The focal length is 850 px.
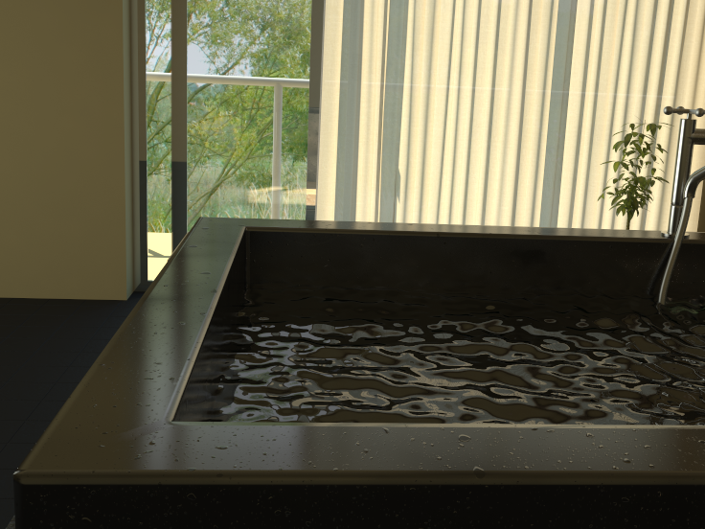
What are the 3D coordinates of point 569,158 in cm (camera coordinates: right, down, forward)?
(97, -47, 377)

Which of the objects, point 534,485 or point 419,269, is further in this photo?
point 419,269

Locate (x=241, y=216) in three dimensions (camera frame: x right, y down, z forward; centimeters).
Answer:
(-51, -22, 394)

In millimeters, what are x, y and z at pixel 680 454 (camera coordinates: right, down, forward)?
(256, 148, 657)

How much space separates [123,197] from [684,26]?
8.42 feet

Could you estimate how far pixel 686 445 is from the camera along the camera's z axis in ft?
2.21

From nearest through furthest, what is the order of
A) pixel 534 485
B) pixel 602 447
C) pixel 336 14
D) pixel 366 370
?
pixel 534 485 → pixel 602 447 → pixel 366 370 → pixel 336 14

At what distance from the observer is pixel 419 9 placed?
357cm

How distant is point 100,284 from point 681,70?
274 cm

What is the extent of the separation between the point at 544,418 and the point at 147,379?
491mm

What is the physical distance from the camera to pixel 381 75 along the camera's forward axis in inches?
143

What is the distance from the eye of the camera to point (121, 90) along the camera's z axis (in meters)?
3.63

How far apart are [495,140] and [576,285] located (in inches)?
86.4

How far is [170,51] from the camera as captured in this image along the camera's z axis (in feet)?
12.4

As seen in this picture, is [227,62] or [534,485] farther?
[227,62]

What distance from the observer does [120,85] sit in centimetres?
362

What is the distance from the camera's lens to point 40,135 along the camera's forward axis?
3.65 meters

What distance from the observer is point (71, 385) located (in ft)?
9.17

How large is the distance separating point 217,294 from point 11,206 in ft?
9.68

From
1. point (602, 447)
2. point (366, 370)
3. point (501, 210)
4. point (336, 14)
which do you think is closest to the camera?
point (602, 447)

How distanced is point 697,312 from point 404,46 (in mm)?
2356

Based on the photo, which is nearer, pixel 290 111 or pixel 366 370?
pixel 366 370

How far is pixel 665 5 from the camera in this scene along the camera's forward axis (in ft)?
12.0
